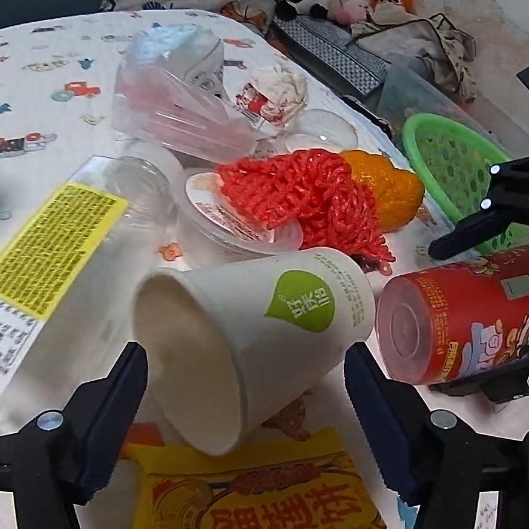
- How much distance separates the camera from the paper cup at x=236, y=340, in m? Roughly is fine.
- It's roughly 0.10 m from the lens.
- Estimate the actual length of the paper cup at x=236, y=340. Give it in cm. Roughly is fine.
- Estimated 10 cm.
